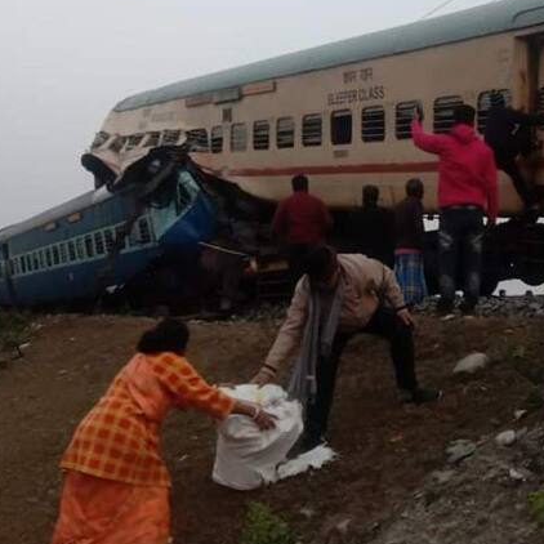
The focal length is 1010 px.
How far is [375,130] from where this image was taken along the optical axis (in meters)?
12.2

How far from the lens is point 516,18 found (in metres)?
10.4

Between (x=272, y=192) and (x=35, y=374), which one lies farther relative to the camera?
(x=272, y=192)

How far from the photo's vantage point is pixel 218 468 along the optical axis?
578cm

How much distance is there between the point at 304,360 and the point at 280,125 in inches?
342

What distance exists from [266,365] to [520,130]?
17.9 feet

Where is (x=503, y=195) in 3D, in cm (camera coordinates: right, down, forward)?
(248, -82, 1067)

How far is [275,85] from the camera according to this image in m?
14.3

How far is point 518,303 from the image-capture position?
35.1 ft

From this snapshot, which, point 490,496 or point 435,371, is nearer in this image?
point 490,496

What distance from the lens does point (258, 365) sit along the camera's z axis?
876cm

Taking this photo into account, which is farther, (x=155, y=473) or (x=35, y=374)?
(x=35, y=374)

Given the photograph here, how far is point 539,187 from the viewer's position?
10247 millimetres

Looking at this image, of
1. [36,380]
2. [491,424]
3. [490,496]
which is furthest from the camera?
[36,380]

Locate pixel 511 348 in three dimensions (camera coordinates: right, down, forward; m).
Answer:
(1.58, 0.51, 6.61)

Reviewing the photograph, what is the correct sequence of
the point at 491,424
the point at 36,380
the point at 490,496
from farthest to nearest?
the point at 36,380
the point at 491,424
the point at 490,496

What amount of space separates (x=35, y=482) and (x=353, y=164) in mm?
6706

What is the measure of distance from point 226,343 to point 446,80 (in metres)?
4.00

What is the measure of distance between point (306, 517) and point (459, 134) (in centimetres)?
399

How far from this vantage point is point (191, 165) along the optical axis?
13586 mm

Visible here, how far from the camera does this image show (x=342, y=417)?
650 cm

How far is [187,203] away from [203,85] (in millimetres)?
3663

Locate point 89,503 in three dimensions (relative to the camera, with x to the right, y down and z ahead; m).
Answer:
(-0.91, 1.16, 5.21)
